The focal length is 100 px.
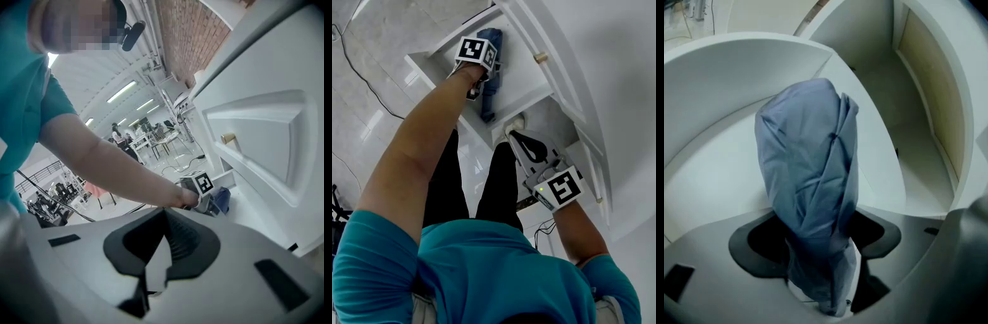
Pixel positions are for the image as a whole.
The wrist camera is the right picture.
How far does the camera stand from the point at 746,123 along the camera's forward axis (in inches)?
12.27

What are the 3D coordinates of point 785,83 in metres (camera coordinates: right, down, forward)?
(-0.247, -0.493, 0.466)

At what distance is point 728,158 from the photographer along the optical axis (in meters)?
0.239

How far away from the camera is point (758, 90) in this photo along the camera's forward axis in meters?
0.363

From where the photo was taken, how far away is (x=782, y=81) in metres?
0.456

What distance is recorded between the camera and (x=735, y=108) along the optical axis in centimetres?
30.6

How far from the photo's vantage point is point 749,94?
33.2cm

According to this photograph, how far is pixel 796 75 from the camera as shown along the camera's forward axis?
525 mm

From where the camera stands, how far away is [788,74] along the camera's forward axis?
1.604 feet

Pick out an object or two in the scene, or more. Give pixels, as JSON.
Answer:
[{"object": "folded blue umbrella", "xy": [810, 183]}, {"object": "open white drawer", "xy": [712, 82]}]

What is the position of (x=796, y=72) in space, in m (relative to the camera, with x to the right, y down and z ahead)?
(-0.204, -0.662, 0.526)
